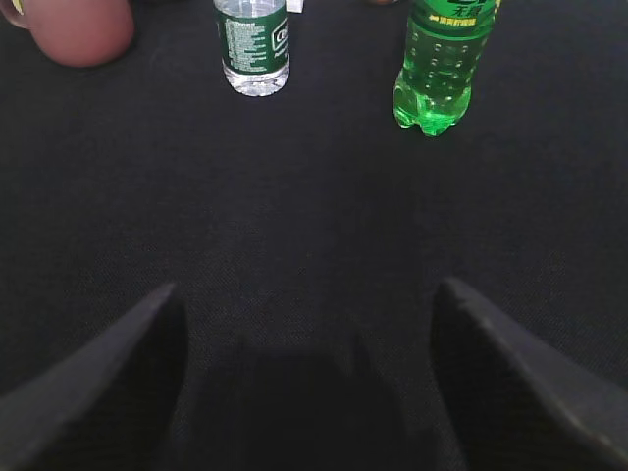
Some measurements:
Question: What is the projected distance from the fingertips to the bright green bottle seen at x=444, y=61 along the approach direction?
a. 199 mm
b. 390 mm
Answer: a

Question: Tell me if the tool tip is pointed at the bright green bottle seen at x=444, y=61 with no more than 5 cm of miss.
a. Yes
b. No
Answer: b

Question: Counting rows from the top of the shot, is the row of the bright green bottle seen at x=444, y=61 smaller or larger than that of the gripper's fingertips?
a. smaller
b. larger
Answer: a

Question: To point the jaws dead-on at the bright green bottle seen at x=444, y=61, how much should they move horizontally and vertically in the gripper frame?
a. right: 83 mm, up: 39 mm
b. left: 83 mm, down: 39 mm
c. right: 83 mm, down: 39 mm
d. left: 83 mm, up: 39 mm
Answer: a

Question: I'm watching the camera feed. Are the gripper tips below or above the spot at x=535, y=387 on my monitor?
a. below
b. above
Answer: b

